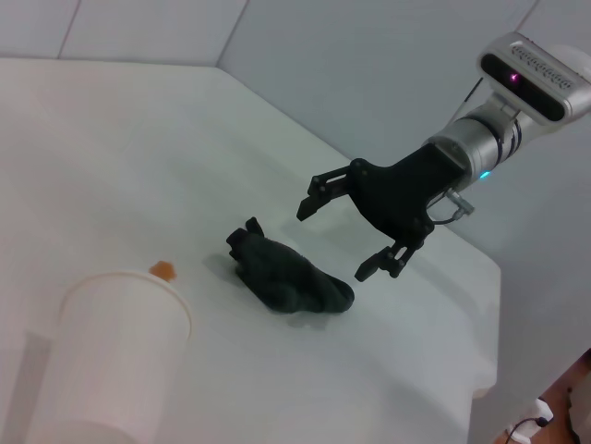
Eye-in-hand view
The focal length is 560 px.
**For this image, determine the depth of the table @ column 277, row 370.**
412mm.

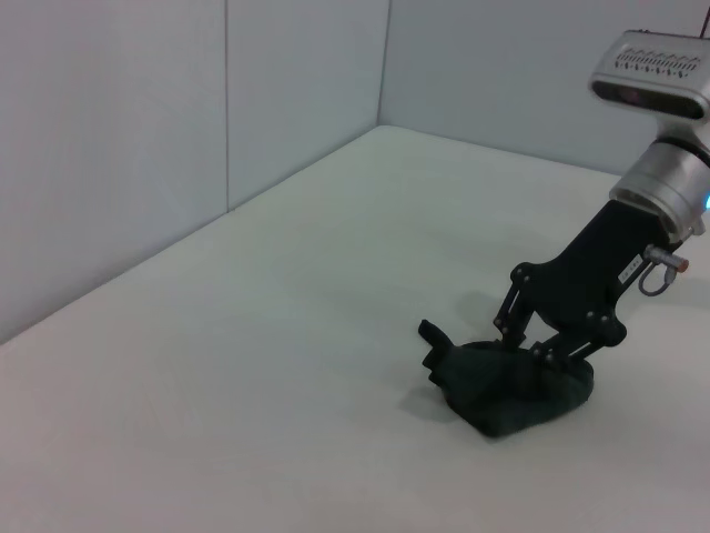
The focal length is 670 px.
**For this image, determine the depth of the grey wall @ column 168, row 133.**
591mm.

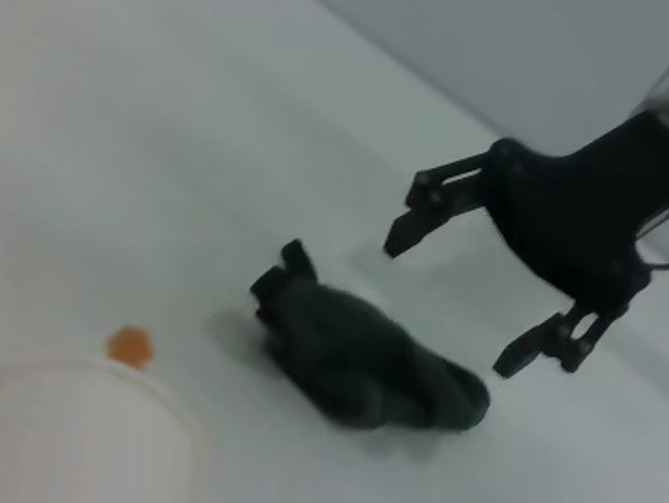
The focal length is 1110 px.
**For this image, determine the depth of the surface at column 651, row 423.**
675mm.

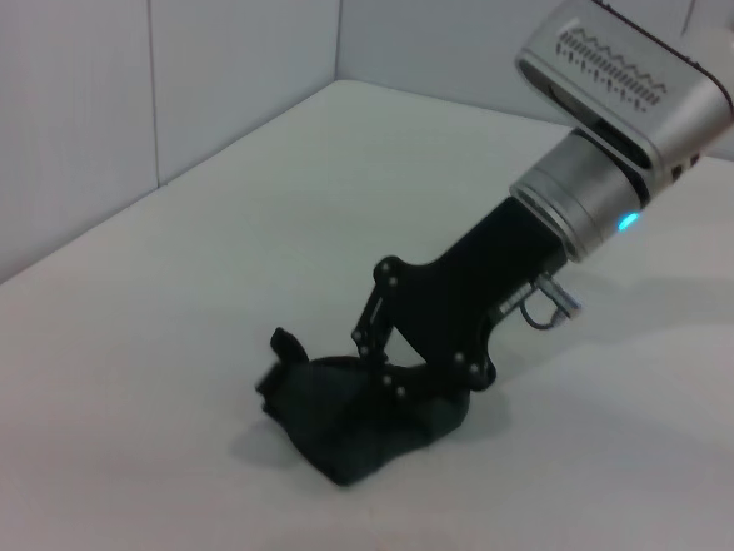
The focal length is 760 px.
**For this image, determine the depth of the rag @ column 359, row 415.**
400mm.

